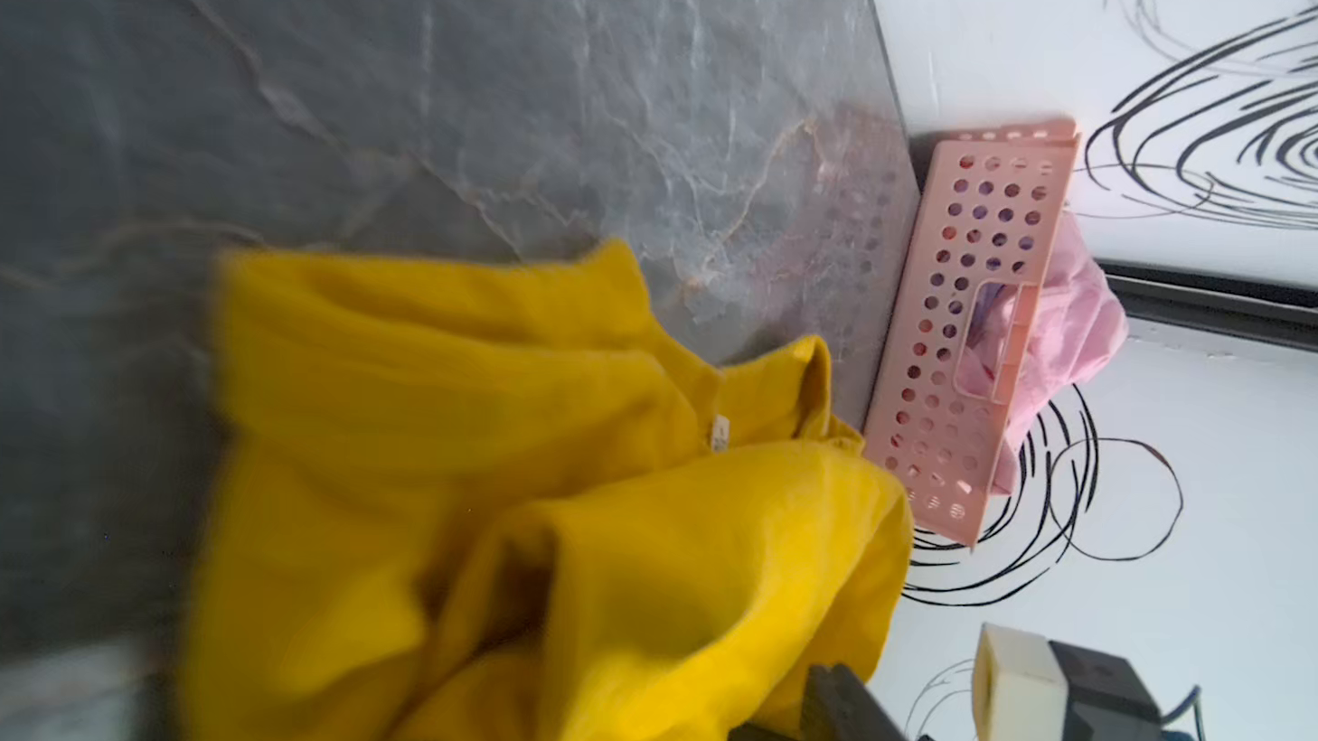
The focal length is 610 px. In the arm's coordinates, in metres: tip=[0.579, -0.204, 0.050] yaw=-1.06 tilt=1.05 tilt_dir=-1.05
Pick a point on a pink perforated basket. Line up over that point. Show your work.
Pink perforated basket: pixel (996, 173)
Where the gripper would land: (502, 596)
Error right in the image: about 0.386 m
Error up in the image: about 0.008 m
Image right, in the arm's axes = (cos(yaw), sin(yaw)) = (cos(-1.06), sin(-1.06)) = (0.489, -0.872)
Image up, in the arm's axes = (-sin(yaw), cos(yaw)) = (0.872, 0.489)
Move = error right * image right + error up * image up = 0.386 * (0.489, -0.872) + 0.008 * (0.872, 0.489) = (0.196, -0.333) m
Goal = tip + move = (0.579, -0.204) + (0.196, -0.333) = (0.775, -0.537) m
Distance to move = sqrt(0.196^2 + (-0.333)^2) = 0.386 m
Lined up to begin with (within 0.02 m)? 0.386 >= 0.02, so no
